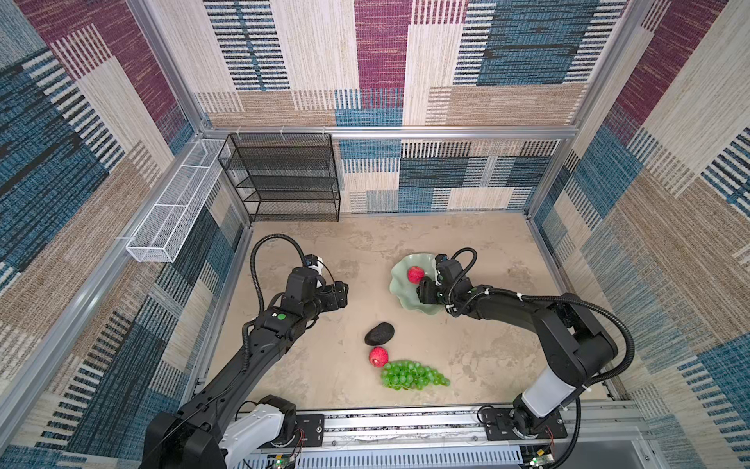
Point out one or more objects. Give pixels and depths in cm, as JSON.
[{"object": "white wire mesh basket", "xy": [161, 238], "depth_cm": 71.2}, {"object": "black wire shelf rack", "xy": [277, 177], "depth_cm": 112.2}, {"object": "green grape bunch", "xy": [397, 375], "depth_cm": 80.2}]
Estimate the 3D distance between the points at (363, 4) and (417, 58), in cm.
18.5
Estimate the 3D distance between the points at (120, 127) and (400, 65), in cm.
69.8
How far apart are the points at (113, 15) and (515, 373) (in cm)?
131.3
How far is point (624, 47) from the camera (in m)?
0.776
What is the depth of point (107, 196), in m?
0.627
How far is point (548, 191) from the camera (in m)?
1.157
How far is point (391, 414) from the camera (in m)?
0.785
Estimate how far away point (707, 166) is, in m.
0.591
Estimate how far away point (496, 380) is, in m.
0.828
